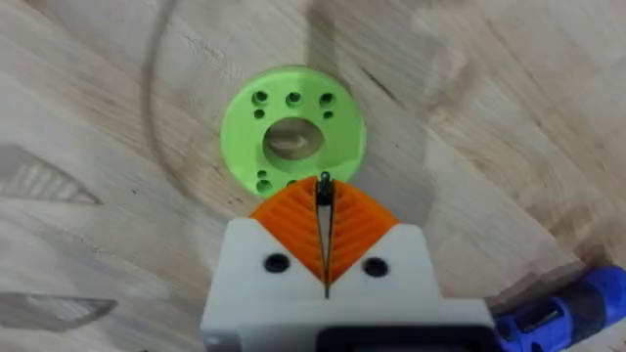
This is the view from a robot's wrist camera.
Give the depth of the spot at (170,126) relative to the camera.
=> approximately 23 centimetres
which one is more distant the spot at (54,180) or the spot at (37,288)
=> the spot at (37,288)
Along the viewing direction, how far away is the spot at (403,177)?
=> approximately 25 centimetres
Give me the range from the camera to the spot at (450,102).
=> approximately 23 centimetres
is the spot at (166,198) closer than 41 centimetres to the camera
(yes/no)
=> yes
